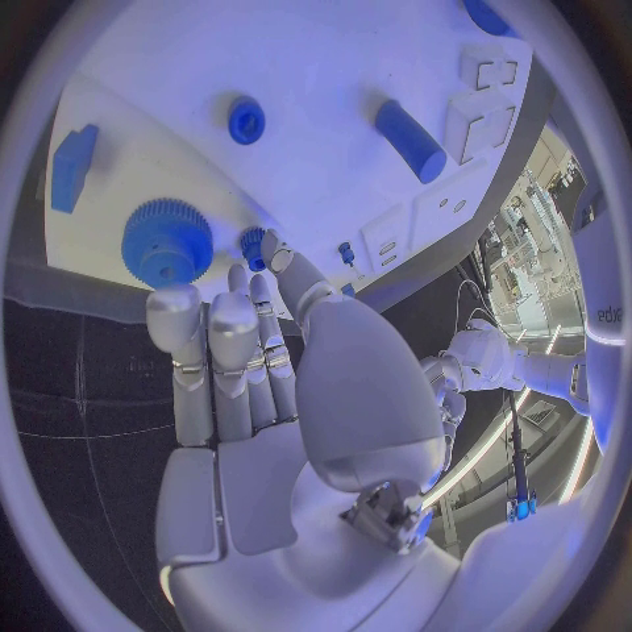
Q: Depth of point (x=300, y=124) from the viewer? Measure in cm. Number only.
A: 6
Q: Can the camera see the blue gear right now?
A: Yes.
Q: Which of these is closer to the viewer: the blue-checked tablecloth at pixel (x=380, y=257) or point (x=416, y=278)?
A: Can't see any blue-checked tablecloth.
